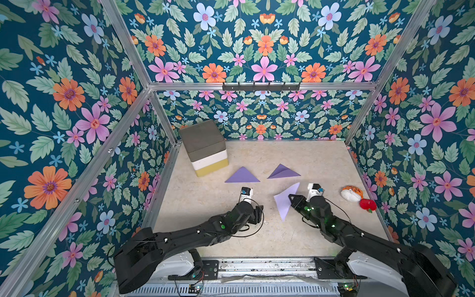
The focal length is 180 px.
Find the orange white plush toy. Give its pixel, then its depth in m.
(350, 193), 0.907 m
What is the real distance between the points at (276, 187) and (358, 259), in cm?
49.3
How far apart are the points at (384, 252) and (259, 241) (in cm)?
48.9
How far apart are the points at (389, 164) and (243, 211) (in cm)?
78.8
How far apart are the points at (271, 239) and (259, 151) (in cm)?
54.0
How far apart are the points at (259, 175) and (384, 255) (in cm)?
66.6
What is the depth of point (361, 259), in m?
0.607
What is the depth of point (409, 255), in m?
0.444
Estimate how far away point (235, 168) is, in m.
1.082
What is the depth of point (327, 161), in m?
1.126
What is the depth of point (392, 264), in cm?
46.5
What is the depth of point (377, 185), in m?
0.990
